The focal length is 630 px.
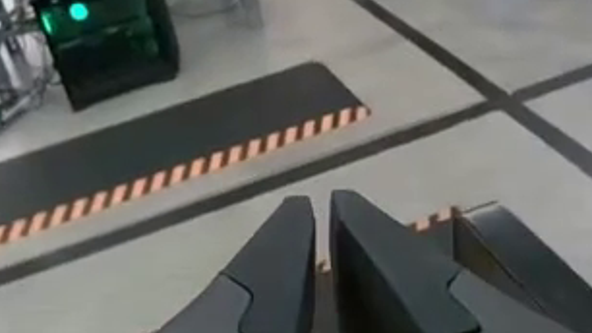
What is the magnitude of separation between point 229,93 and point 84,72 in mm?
591

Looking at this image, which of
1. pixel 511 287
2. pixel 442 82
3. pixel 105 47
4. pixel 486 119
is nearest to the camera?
pixel 511 287

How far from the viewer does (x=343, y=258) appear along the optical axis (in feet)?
0.30

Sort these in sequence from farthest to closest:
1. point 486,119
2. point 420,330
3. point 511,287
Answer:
point 486,119 > point 511,287 > point 420,330

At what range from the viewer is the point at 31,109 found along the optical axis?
2.50 m

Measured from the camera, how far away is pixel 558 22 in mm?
2380

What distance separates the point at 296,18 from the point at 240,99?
0.70 metres

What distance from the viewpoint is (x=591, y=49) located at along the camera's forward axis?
2.18 meters

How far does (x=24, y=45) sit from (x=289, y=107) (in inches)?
55.18

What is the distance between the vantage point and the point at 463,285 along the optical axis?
7.3 centimetres

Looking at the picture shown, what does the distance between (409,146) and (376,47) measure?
0.69 meters

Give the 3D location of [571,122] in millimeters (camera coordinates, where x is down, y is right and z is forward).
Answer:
(-131, 803, 1871)

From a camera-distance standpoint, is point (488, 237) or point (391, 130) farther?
point (391, 130)

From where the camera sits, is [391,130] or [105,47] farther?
[105,47]

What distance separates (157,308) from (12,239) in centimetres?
60.4

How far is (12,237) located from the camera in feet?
6.04

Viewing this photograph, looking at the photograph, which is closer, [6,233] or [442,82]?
[6,233]

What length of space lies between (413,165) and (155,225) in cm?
75.5

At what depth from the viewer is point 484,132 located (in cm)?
190.2

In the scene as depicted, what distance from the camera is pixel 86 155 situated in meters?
2.15

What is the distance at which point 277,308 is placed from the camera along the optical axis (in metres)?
0.07

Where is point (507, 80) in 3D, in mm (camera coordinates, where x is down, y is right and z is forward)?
(-290, 702, 2110)

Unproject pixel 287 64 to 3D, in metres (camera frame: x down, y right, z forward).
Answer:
(-0.403, -0.038, 2.453)
